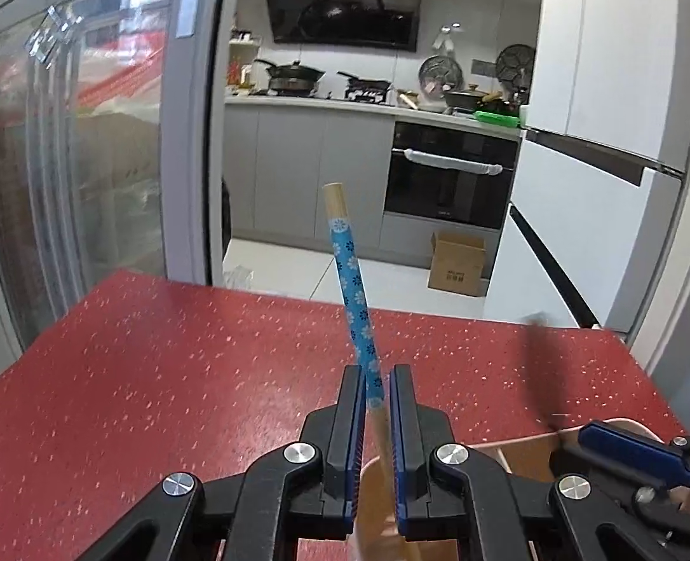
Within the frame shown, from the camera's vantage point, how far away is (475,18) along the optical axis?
1829 millimetres

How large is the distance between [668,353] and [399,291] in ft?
4.66

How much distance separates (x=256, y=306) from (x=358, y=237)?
61.36 inches

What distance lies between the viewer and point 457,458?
7.5 centimetres

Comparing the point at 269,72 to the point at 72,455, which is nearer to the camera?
the point at 72,455

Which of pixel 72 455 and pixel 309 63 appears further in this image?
pixel 309 63

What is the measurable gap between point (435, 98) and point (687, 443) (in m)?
2.30

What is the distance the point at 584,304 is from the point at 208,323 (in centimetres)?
62.9

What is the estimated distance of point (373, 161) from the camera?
72.30 inches

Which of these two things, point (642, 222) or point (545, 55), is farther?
point (545, 55)

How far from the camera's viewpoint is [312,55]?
6.897 ft

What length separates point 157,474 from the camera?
0.831 ft

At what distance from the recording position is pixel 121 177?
614mm

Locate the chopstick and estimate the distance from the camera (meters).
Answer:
(353, 287), 0.138 meters

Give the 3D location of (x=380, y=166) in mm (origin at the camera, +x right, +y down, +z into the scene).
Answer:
(166, -552, 1840)

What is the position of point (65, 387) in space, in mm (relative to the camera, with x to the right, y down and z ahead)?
(-286, 107, 313)

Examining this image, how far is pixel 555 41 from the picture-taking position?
34.33 inches

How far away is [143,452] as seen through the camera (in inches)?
10.58
